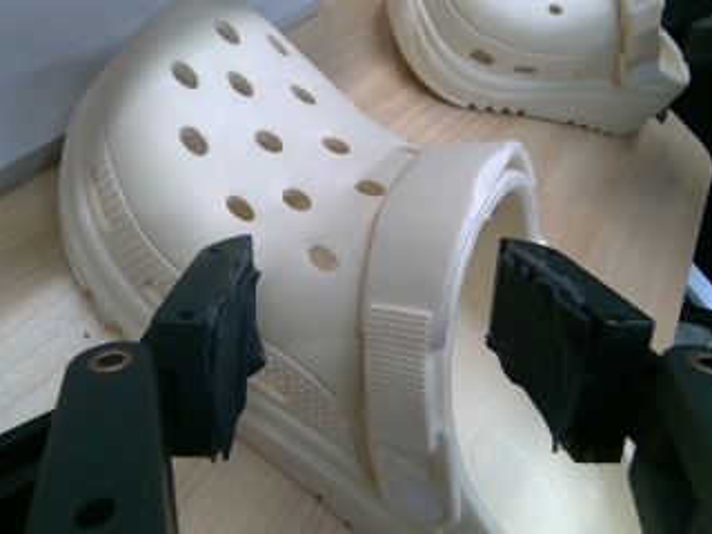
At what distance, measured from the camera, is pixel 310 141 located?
0.15 metres

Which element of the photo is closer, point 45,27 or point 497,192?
point 497,192

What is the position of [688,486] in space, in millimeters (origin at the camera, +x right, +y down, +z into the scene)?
(43, 28, 64)

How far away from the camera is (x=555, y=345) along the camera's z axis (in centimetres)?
8.5

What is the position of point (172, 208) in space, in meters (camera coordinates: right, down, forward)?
(-0.051, -0.016, 0.131)

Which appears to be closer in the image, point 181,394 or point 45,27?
point 181,394

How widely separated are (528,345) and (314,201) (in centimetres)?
7.0

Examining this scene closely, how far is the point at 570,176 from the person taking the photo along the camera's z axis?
344mm

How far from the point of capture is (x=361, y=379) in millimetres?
128

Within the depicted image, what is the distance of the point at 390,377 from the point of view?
4.60 inches

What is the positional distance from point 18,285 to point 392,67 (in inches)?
9.25

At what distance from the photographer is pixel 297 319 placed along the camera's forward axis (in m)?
0.13

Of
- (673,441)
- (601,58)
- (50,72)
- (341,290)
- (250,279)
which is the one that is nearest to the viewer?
(673,441)

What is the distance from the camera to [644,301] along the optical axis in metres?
0.33

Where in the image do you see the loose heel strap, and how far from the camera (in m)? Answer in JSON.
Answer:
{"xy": [401, 368], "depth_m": 0.115}

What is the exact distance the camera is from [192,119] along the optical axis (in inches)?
5.40

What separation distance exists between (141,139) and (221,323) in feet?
0.27

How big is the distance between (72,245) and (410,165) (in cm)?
11.3
